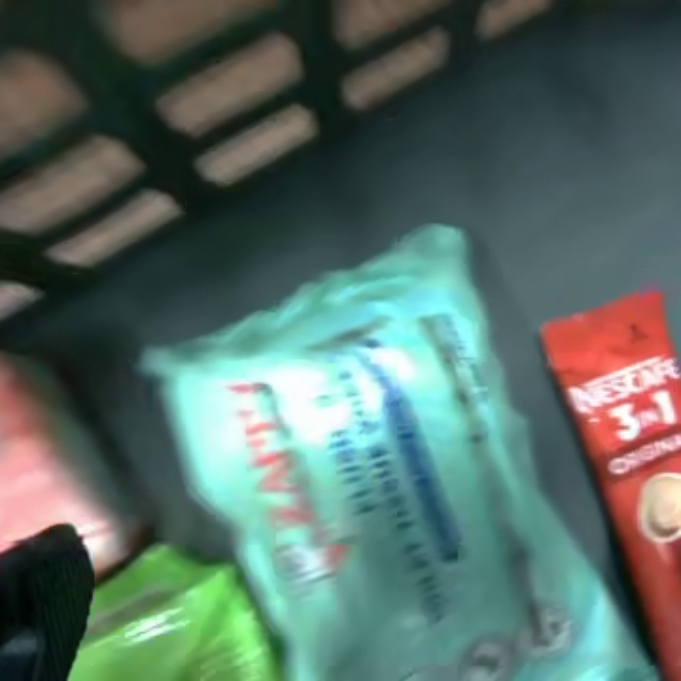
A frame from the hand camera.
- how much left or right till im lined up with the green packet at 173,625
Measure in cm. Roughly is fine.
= left: 5
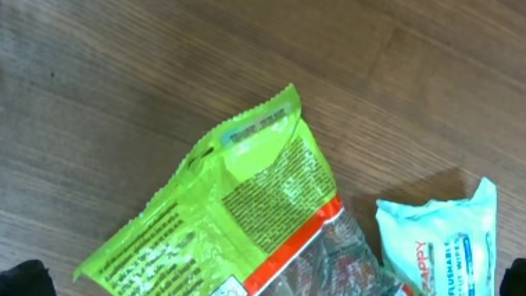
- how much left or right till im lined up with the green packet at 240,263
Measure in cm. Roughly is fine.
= left: 2
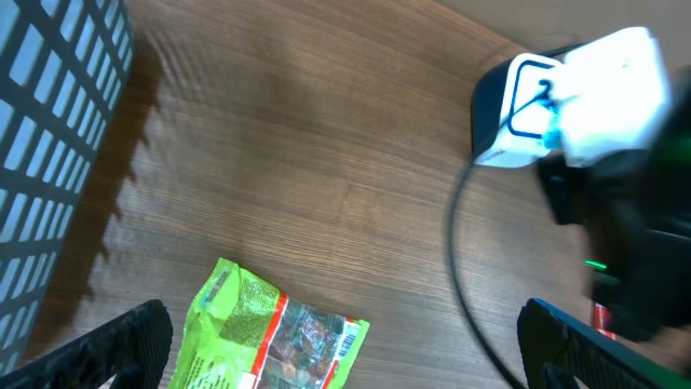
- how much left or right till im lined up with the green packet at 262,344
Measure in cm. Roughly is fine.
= left: 8
